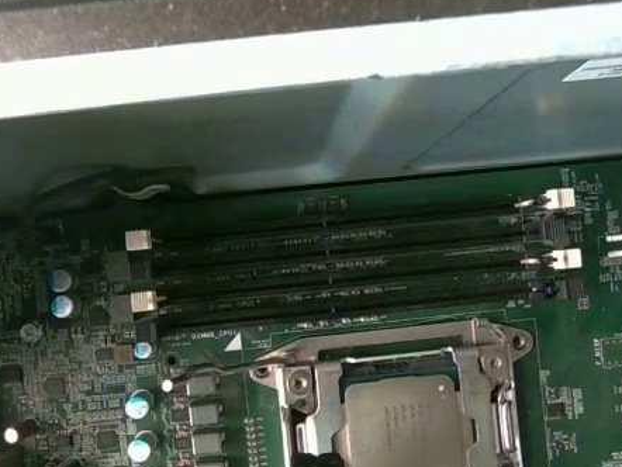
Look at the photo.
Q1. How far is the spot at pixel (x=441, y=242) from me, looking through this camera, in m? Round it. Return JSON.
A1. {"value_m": 0.20}

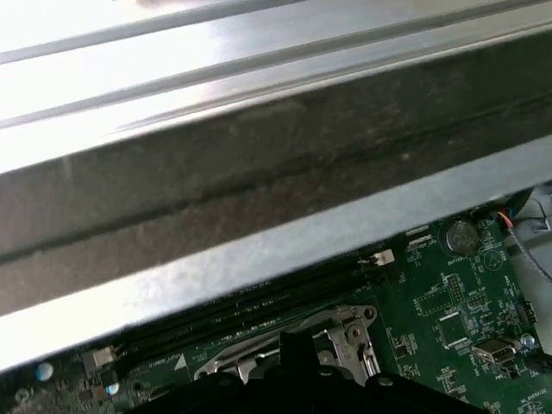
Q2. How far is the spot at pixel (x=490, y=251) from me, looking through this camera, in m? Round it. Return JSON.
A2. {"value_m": 0.20}

